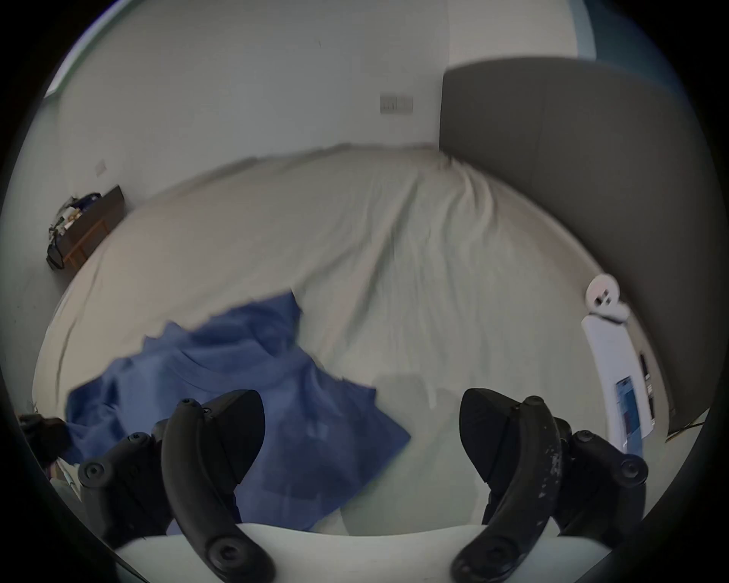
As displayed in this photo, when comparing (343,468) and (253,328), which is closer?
(343,468)

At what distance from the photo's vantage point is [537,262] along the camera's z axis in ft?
0.961

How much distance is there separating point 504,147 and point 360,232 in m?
0.625

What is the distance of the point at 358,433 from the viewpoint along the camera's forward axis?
0.489 feet

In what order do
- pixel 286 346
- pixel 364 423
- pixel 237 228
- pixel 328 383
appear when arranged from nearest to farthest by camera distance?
pixel 364 423
pixel 328 383
pixel 286 346
pixel 237 228

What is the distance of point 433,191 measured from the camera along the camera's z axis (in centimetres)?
48.7

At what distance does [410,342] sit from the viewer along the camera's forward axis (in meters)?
0.208

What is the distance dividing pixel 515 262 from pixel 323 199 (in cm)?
41.2

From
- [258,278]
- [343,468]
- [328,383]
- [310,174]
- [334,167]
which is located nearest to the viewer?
[343,468]

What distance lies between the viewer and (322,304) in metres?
0.246

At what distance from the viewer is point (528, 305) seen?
0.233 m

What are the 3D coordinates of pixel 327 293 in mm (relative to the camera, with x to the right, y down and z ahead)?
(-44, 2, 257)

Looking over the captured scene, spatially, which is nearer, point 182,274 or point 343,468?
point 343,468

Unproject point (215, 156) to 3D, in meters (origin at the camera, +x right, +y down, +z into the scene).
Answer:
(-0.874, -0.793, 0.898)

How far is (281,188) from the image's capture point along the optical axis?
541 millimetres

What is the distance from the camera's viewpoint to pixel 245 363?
19.0cm

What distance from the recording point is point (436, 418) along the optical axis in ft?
0.512

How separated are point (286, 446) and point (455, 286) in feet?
0.832

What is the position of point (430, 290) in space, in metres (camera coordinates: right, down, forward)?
(0.081, -0.002, 0.256)

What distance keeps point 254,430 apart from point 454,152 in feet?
3.841

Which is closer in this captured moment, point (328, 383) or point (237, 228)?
point (328, 383)

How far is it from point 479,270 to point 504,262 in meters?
0.058

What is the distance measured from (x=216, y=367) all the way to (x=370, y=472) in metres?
0.180
